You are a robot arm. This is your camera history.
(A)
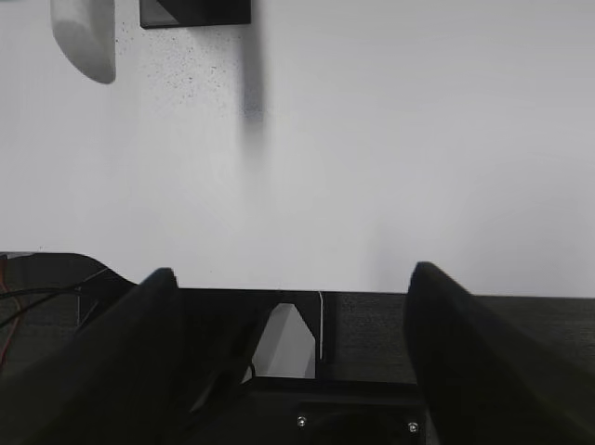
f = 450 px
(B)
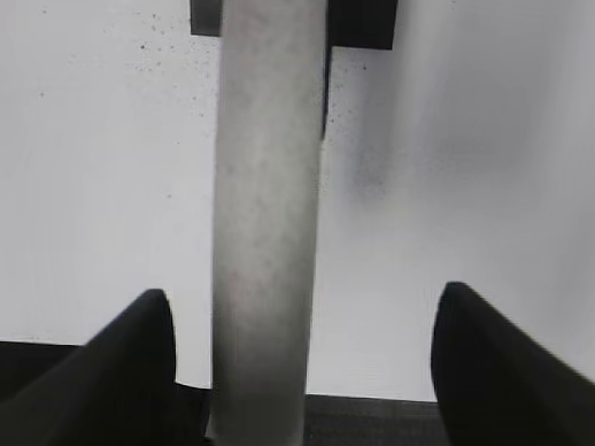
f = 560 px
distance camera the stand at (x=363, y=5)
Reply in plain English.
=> Roughly 20.6 cm from the viewpoint.
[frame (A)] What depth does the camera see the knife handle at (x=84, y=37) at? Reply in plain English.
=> About 17.3 cm.
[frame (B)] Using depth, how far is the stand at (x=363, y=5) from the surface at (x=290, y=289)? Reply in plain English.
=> I'd say 14.6 cm.
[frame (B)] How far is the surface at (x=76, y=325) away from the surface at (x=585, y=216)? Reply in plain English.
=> Looks like 24.7 cm.
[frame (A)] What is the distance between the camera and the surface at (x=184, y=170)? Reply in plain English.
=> Estimated at 32.2 cm.
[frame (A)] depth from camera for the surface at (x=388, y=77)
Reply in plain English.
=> Around 30.1 cm.
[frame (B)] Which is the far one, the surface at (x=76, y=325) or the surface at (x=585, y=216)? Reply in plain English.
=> The farther one is the surface at (x=76, y=325).
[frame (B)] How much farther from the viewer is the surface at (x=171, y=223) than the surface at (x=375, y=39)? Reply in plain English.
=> The surface at (x=171, y=223) sits 4.5 cm further back.
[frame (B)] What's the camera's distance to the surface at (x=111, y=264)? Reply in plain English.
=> I'd say 26.9 cm.
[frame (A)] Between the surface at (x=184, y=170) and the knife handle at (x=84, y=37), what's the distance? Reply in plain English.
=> They're about 15.4 cm apart.
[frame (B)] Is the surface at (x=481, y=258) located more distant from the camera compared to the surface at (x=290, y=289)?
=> yes
